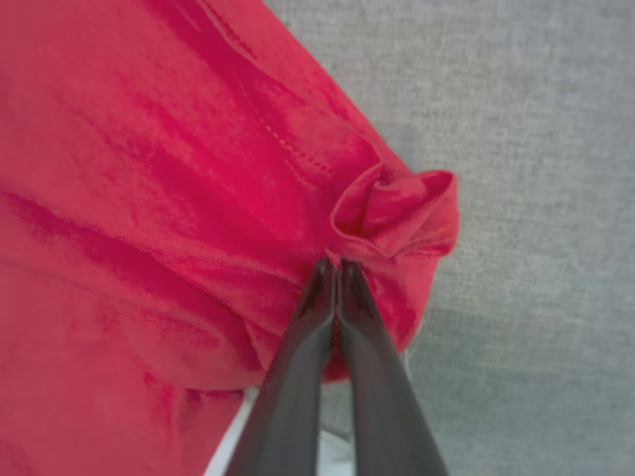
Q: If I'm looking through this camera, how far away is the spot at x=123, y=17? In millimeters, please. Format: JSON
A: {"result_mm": 89}
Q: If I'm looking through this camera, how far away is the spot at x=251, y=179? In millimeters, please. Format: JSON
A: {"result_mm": 95}
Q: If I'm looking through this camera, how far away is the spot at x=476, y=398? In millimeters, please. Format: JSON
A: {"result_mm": 103}
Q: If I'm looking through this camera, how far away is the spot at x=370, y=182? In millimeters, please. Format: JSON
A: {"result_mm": 89}
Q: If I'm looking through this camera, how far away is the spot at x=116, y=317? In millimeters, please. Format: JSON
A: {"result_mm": 112}
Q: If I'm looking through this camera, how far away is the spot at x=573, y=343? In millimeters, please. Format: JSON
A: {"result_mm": 95}
